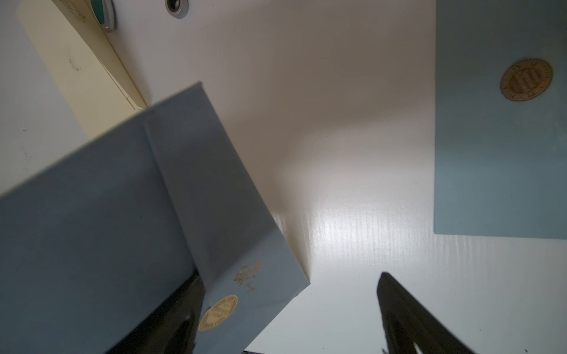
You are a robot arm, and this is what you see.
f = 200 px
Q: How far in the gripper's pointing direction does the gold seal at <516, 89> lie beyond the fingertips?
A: Around 97 mm to go.
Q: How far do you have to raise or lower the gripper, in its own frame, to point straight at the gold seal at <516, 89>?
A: It's 75 mm up.
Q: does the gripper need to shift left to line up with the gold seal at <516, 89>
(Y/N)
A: N
